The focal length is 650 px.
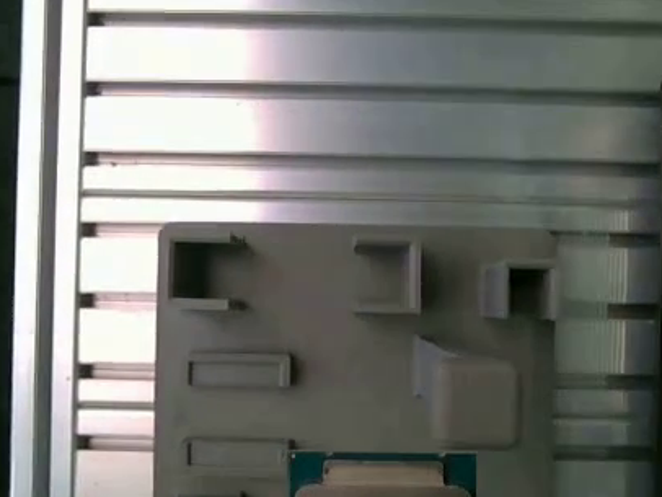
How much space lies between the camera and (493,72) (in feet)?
1.208

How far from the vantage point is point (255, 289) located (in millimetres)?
356

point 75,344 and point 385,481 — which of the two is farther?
point 75,344

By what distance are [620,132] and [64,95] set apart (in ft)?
1.032

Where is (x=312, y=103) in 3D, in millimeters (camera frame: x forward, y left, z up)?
(370, 10, 81)

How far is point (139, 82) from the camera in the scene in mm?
376

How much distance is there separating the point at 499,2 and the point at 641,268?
17.0 centimetres

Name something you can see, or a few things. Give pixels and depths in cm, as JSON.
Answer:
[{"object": "grey tray", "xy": [333, 331], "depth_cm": 35.3}]

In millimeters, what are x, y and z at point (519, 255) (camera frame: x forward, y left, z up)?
(355, -104, -4)

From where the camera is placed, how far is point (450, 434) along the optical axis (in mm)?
210

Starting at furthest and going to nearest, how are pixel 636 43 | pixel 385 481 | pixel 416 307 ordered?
1. pixel 636 43
2. pixel 416 307
3. pixel 385 481

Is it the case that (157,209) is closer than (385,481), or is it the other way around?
(385,481)

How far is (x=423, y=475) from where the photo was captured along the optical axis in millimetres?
153

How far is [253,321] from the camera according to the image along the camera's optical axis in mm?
355

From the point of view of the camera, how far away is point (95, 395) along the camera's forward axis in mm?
361

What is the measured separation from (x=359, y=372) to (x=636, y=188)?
0.186 meters

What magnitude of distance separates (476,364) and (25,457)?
27.5 cm

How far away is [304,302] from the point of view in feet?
1.164
